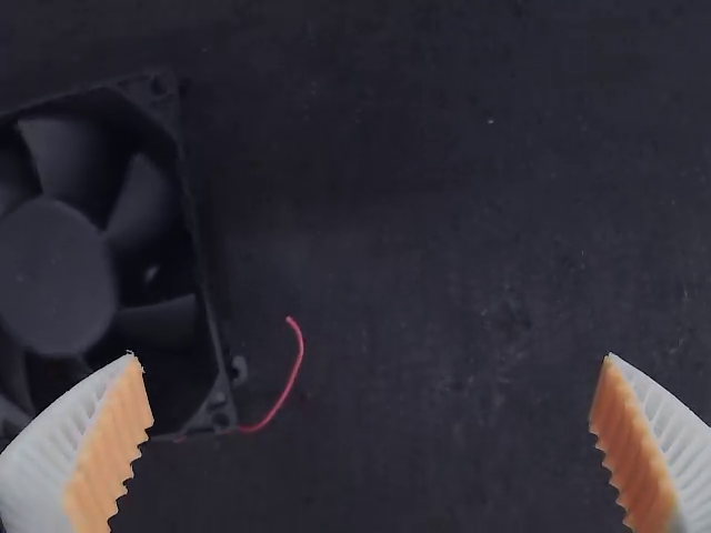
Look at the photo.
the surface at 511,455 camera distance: 7.9 inches
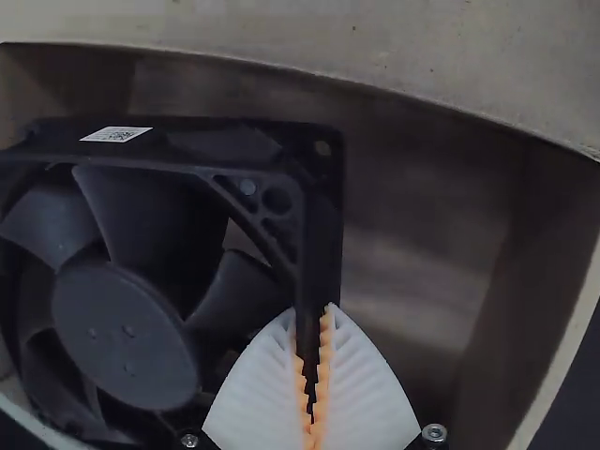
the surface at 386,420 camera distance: 4.3 inches
